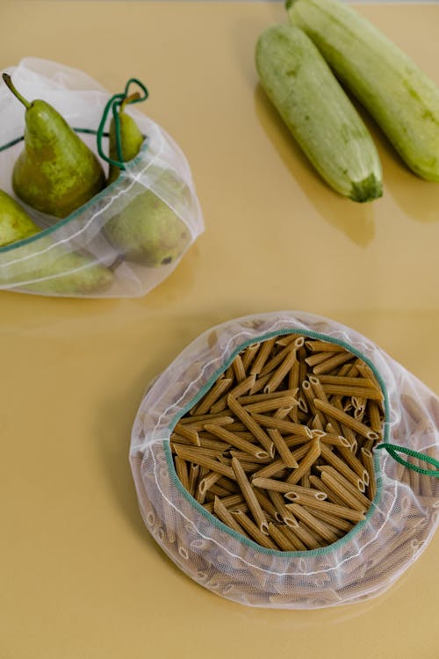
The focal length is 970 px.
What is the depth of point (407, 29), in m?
0.774
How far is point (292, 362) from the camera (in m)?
0.590
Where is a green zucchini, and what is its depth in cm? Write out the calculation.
Pixel: (319, 112)
Opposite edges: (268, 28), (371, 199)
Size in the image = sqrt((371 - 268)^2 + (199 - 28)^2) = 200 px
Actual size ≈ 13.8 cm
Distance from the camera = focal length * actual size / size in the image = 970 * 13.8 / 200 = 66.9 cm
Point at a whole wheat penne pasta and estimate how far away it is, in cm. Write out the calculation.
Pixel: (249, 496)
Opposite edges: (232, 458), (266, 533)
Size in the image = sqrt((266 - 232)^2 + (533 - 458)^2) = 82 px
Actual size ≈ 4.7 cm
Distance from the camera = focal length * actual size / size in the image = 970 * 4.7 / 82 = 55.6 cm
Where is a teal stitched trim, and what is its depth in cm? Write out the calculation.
Pixel: (228, 529)
Opposite edges: (249, 546), (320, 332)
Size in the image = sqrt((320 - 249)^2 + (546 - 332)^2) = 225 px
Actual size ≈ 12.5 cm
Distance from the camera = focal length * actual size / size in the image = 970 * 12.5 / 225 = 53.9 cm
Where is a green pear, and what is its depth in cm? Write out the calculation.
Pixel: (145, 206)
Opposite edges: (122, 103), (159, 266)
Size in the image = sqrt((159 - 122)^2 + (266 - 103)^2) = 167 px
Actual size ≈ 10.5 cm
Distance from the camera = focal length * actual size / size in the image = 970 * 10.5 / 167 = 61.0 cm
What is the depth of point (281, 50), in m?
0.691
